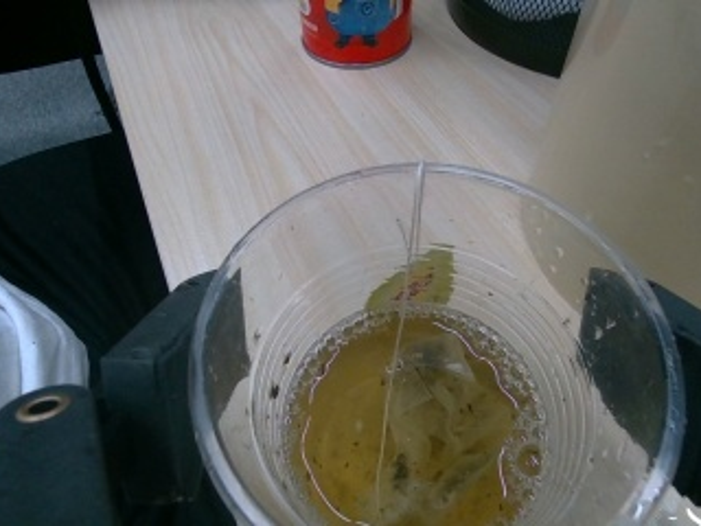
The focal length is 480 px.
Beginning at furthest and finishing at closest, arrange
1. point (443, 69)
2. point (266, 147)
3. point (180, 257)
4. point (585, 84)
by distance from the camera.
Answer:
point (443, 69), point (266, 147), point (180, 257), point (585, 84)

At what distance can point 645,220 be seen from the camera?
0.136m

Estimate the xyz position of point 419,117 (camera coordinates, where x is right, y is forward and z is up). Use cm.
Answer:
(3.6, 24.8, 7.6)

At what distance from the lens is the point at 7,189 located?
31.9cm

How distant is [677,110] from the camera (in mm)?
112

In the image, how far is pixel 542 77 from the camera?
0.875ft

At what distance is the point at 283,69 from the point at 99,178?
0.149 meters

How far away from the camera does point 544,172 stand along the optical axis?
0.179 m

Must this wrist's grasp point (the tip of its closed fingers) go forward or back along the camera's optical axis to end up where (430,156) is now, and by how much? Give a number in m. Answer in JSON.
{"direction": "forward", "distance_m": 0.117}

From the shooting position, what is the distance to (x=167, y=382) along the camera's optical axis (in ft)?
0.219

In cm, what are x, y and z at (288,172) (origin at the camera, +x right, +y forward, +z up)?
(-2.9, 22.6, 4.3)

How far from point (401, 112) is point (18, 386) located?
0.702 ft

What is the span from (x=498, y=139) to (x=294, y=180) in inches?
4.09

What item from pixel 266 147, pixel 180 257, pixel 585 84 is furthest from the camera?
pixel 266 147

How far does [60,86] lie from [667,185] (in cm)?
142.2

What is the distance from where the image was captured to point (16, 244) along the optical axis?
0.290m

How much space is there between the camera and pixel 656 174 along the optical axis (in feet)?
0.412

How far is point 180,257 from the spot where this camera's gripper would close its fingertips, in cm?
12.0

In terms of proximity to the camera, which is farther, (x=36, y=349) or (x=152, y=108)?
(x=152, y=108)

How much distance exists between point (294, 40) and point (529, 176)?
0.170 metres

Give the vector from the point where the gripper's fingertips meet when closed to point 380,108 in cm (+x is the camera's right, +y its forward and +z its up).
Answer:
(0.3, 14.1, 8.9)

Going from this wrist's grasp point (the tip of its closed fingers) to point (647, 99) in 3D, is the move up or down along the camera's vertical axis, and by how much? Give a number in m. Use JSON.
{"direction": "up", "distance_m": 0.048}

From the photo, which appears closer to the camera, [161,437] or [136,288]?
[161,437]

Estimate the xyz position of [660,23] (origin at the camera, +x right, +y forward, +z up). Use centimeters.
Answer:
(7.0, 10.4, 5.4)

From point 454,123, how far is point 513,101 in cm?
3.9

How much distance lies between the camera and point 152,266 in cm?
28.2
